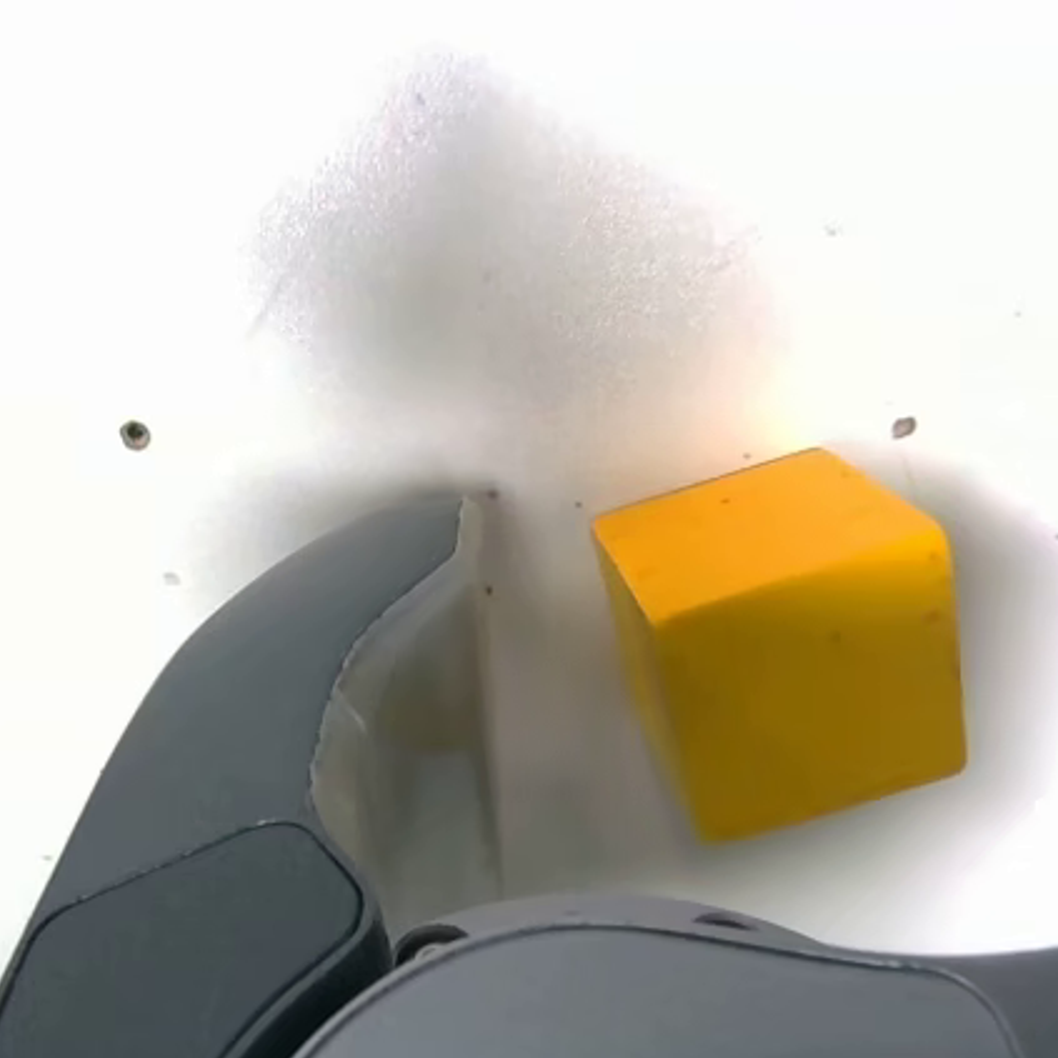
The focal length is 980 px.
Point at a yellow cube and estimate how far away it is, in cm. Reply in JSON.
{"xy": [781, 639], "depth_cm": 12.8}
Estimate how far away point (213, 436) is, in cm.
14.9
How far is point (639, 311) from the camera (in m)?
0.15
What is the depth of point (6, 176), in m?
0.13
